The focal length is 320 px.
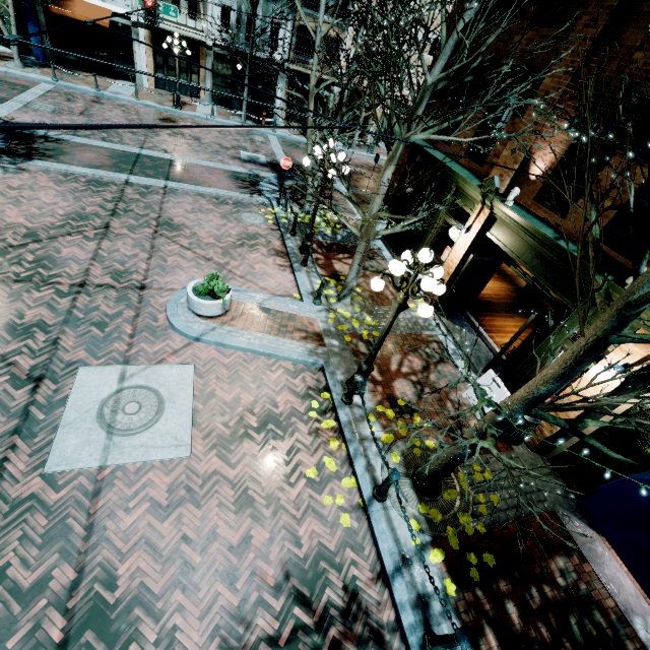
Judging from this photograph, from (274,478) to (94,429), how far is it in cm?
318

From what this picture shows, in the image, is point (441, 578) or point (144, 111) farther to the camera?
point (144, 111)

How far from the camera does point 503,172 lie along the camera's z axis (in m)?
8.24

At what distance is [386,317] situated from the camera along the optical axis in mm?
9945

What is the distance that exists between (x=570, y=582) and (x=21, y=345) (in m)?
11.0

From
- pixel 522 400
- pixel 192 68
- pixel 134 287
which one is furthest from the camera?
pixel 192 68

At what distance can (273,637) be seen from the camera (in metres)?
4.27

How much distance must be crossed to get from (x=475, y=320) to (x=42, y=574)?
1169 cm

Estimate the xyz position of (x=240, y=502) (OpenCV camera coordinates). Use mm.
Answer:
(-1389, 2903, 5324)

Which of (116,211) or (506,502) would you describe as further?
(116,211)

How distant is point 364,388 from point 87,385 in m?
5.48

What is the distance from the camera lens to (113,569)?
4.34m

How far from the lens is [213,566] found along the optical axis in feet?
15.2

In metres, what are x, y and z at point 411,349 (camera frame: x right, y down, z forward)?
(2.45, 0.70, 9.16)

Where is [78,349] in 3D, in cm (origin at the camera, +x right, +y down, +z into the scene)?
(-498, 50, 657)

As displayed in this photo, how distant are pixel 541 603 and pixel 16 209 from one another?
597 inches

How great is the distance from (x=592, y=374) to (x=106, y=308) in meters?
10.1

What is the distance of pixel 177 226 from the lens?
10836 millimetres

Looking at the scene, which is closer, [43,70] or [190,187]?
[190,187]

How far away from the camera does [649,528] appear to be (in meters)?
2.80

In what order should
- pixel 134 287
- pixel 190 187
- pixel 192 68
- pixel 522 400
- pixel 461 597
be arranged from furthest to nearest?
pixel 192 68 > pixel 190 187 > pixel 134 287 > pixel 461 597 > pixel 522 400

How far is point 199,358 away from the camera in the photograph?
284 inches

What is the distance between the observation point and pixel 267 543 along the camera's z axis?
5.00 m
